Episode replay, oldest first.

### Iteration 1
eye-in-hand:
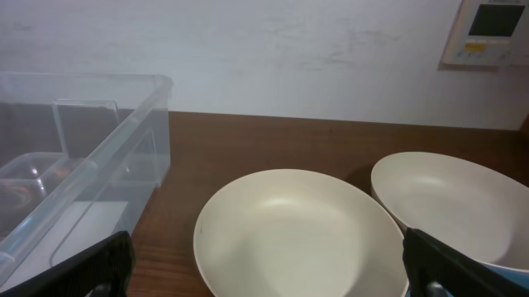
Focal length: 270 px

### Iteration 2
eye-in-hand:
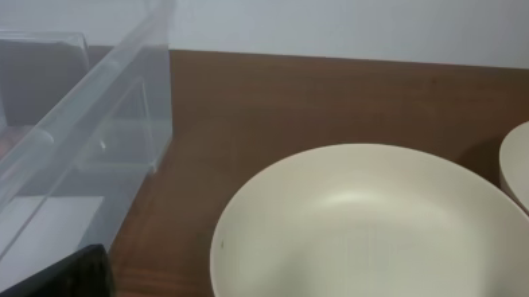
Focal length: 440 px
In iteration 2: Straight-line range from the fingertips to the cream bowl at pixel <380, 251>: 23.6 cm.

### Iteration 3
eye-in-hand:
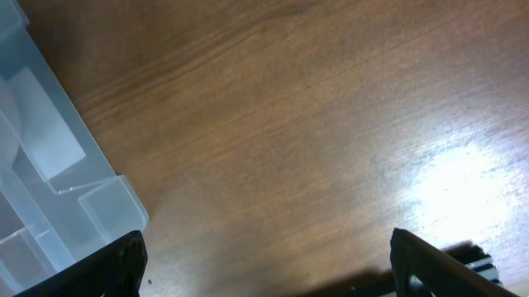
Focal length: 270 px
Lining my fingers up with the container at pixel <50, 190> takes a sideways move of 27.6 cm to the left.
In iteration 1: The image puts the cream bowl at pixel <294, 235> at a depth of 31.6 cm.
